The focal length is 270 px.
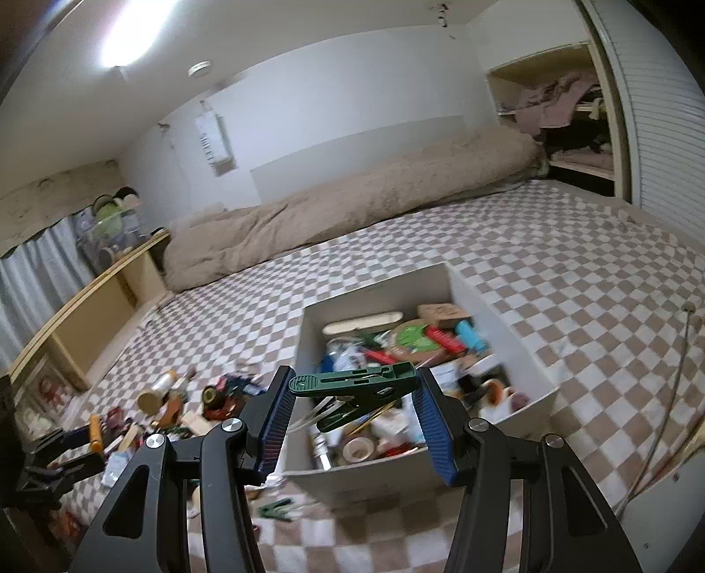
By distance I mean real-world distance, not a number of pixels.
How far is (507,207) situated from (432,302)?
2.111 ft

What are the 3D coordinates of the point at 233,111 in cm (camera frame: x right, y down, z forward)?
(-62.2, -98.5, 103.7)

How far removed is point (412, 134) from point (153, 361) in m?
1.502

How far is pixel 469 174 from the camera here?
945mm

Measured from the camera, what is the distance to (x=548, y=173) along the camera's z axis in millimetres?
927

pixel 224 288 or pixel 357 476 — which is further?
pixel 224 288

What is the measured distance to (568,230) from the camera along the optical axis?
0.581 meters

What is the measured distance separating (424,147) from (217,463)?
136.4cm

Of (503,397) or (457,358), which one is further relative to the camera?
(457,358)

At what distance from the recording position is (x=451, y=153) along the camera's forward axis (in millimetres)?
1035

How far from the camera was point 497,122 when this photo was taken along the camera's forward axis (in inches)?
44.50

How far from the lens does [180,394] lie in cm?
52.4

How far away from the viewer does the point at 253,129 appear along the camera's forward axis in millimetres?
1113

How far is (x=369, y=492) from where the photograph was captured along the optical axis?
8.96 inches

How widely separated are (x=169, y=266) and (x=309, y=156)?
0.901m

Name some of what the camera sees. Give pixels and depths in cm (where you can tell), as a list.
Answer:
- white box (498, 326): 29.7 cm
- white cable (314, 419)
- dark green clothes peg (353, 384): 10.7 cm

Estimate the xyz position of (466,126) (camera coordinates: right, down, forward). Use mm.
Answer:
(604, -954, 1154)

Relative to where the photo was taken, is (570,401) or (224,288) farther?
(224,288)
